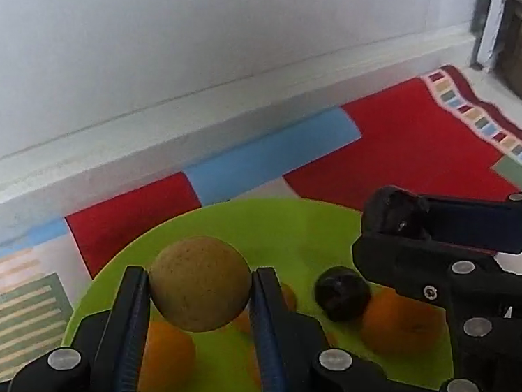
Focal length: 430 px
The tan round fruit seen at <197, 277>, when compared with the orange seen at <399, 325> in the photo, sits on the left.
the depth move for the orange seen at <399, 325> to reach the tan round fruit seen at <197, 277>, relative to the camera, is closer
